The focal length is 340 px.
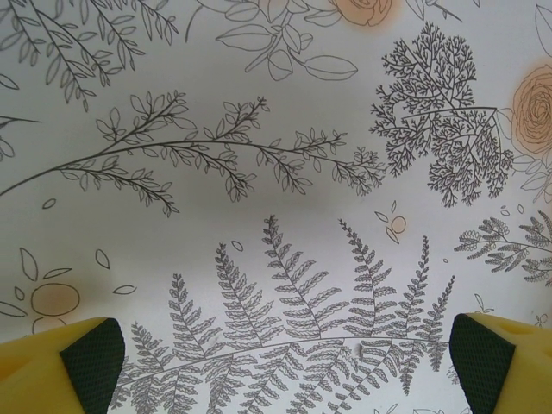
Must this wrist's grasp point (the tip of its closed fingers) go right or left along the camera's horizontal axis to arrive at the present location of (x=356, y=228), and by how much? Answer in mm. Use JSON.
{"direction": "right", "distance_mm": 29}

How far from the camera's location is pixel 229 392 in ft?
0.420

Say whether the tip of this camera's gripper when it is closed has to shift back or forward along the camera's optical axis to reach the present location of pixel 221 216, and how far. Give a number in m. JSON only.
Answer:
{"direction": "forward", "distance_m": 0.021}

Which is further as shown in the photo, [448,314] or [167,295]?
[448,314]

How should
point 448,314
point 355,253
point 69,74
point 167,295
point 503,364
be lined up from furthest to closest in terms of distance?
1. point 448,314
2. point 355,253
3. point 167,295
4. point 69,74
5. point 503,364

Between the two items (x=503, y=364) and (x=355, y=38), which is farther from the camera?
(x=355, y=38)

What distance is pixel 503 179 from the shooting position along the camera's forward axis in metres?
0.155

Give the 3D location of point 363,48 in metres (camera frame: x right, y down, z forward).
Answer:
(0.030, -0.057, 0.120)

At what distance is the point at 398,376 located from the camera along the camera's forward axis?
0.512ft

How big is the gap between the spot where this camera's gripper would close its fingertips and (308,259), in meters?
0.039

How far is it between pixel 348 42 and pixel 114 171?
89 millimetres

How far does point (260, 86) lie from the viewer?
11.1 cm

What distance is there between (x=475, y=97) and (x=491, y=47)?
21 millimetres

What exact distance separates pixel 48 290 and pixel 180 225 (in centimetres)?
4.3

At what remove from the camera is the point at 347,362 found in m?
0.144

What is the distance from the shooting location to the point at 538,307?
0.181 meters

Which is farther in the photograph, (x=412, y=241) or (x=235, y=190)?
(x=412, y=241)

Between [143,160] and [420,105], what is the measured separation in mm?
105

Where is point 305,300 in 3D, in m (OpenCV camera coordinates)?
(0.010, 0.036, 0.132)

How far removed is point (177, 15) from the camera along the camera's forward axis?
0.099 meters

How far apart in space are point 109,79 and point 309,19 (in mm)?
66

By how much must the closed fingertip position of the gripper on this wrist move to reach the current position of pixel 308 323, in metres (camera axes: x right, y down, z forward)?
(0.010, 0.012, 0.040)

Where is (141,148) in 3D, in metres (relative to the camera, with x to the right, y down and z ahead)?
(-0.042, -0.018, 0.102)

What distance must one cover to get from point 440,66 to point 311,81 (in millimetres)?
56

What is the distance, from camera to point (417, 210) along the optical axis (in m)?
0.142

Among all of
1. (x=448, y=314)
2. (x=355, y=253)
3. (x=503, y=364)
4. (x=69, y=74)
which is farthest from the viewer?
(x=448, y=314)

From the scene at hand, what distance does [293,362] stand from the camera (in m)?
0.135
